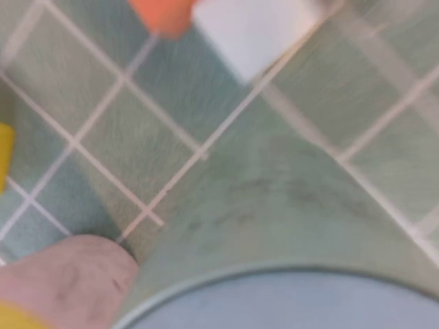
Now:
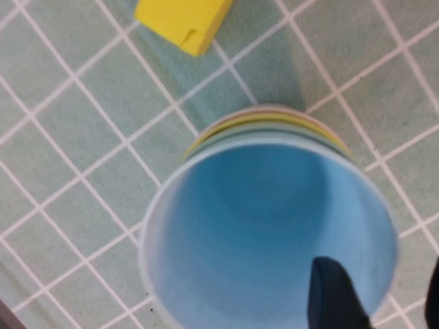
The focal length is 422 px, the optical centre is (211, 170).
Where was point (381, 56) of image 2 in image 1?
[180, 165]
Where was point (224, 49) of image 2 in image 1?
[20, 184]
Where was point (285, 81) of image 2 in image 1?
[91, 206]
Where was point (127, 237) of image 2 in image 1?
out of view
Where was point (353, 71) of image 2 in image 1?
[156, 185]
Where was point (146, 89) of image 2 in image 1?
out of view
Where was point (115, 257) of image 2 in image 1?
out of view
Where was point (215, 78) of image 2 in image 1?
[20, 215]
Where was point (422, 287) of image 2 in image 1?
out of view
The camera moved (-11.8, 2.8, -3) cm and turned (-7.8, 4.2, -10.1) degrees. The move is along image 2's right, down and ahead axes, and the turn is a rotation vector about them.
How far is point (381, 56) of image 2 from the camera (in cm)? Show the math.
In image 1: (180, 165)
Lens distortion: small
Corrected for the turn = (180, 165) rotated by (7.8, -4.2, 10.1) degrees = (155, 99)
Parallax in x = 155 - 381 = -226 px
Pixels from centre = 155 - 211 = -56 px
Depth = (focal length × move right - pixels from centre × move ahead) / parallax = (422 × (-11.8) - (-56) × (-3)) / (-226) = (-4979.6 - 168) / (-226) = -5147.6 / (-226) = 22.8 cm
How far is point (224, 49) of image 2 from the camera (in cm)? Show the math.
In image 1: (20, 184)
Lens distortion: small
Corrected for the turn = (20, 184) rotated by (7.8, -4.2, 10.1) degrees = (-15, 88)
Parallax in x = -15 - 224 = -239 px
Pixels from centre = -15 - 211 = -226 px
Depth = (focal length × move right - pixels from centre × move ahead) / parallax = (422 × (-11.8) - (-226) × (-3)) / (-239) = (-4979.6 - 678) / (-239) = -5657.6 / (-239) = 23.7 cm
